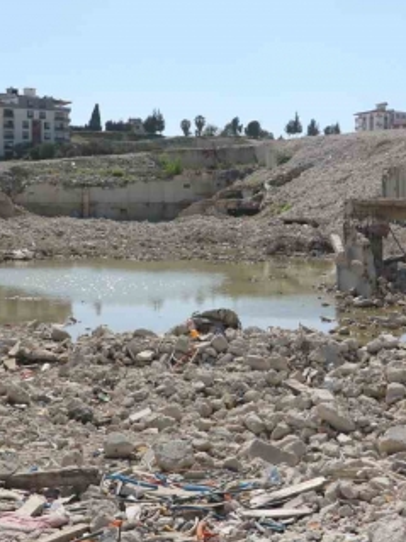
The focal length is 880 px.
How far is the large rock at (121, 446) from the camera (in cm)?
732.4
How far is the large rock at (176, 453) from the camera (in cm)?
689.8
